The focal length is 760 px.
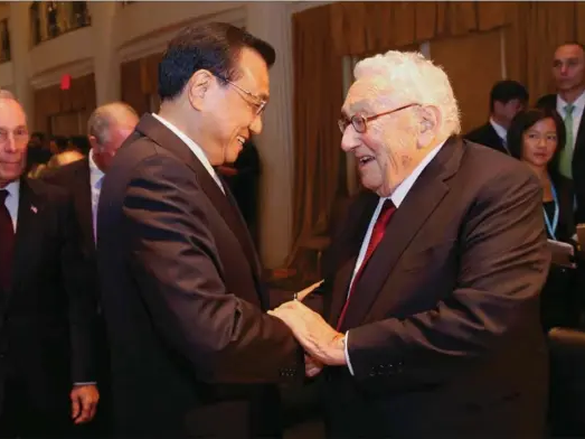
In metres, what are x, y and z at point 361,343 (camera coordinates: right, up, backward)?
(0.14, -0.25, -1.52)

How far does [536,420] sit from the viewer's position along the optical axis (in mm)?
1637

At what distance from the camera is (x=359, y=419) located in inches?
64.1

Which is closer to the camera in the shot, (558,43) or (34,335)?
(34,335)

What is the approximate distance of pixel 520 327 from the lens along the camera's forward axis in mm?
1534

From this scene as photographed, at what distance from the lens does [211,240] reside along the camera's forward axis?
1479 millimetres

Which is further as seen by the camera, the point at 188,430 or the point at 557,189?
the point at 557,189

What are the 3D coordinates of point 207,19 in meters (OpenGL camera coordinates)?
(-0.76, 1.78, -6.75)

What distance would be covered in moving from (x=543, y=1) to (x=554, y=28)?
23 cm

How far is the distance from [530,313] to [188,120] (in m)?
0.82

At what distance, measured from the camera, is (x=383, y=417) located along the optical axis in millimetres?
1580

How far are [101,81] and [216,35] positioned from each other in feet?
18.6

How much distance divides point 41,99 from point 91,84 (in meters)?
0.77

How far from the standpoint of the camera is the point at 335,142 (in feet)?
23.6

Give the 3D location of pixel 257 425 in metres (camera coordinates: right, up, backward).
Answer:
(-0.08, -0.45, -1.66)

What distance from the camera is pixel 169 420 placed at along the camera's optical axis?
1.55 metres

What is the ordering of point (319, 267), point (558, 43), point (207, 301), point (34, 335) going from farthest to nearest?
point (319, 267)
point (558, 43)
point (34, 335)
point (207, 301)

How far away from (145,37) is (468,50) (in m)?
2.92

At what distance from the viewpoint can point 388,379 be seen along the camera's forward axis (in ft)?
4.96

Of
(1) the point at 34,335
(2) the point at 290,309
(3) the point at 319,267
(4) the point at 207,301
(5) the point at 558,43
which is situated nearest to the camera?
(4) the point at 207,301

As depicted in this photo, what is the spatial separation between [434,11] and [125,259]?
5090mm

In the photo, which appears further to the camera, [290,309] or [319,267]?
[319,267]

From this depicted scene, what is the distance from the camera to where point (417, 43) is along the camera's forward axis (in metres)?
6.34
